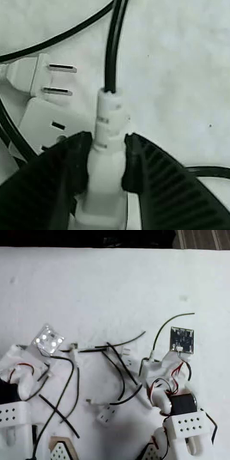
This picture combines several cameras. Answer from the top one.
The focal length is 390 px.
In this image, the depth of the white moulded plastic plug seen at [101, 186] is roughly 0.13 metres.
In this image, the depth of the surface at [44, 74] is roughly 0.20 metres.
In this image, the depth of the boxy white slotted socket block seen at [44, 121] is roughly 0.18 metres.
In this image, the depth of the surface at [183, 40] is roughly 0.20 metres.
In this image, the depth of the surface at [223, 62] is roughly 0.19 metres.
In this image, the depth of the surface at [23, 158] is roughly 0.19 metres.
